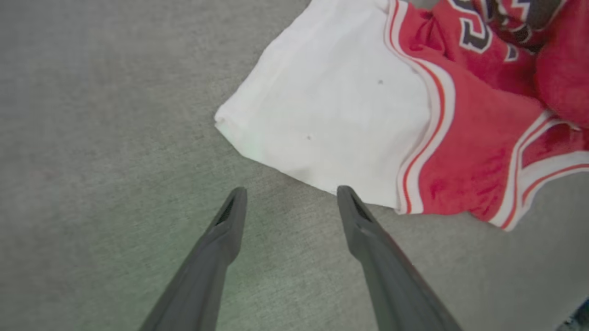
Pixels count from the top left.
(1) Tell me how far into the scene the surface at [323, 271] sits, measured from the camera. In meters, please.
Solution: ~0.136m.
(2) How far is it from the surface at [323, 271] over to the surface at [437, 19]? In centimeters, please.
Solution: ~19.2cm.
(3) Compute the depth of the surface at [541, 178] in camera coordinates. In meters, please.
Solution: ~0.183m.
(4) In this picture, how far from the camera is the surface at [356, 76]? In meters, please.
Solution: ~0.142m.
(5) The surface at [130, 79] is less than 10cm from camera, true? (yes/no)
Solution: No.
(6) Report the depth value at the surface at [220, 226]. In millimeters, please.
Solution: ~78mm.
